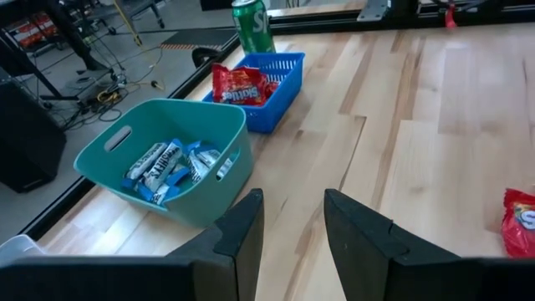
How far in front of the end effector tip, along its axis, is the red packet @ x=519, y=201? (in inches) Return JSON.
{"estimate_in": 4.0}
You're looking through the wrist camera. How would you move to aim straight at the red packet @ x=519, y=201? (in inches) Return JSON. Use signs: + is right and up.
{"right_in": 7.9, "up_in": -2.4}
